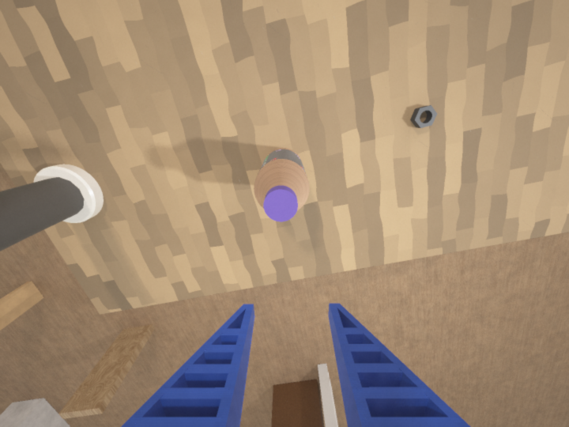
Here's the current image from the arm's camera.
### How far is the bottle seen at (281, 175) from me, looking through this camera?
23.0 centimetres.

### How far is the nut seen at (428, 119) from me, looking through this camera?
32.9 centimetres.

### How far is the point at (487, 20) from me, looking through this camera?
29.4 centimetres.

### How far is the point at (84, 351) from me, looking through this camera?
177.9 centimetres.

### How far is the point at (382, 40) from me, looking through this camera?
30.3 centimetres.

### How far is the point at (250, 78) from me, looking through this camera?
31.9 centimetres.

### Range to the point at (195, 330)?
169.3 centimetres.

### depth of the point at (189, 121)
34.0 centimetres.

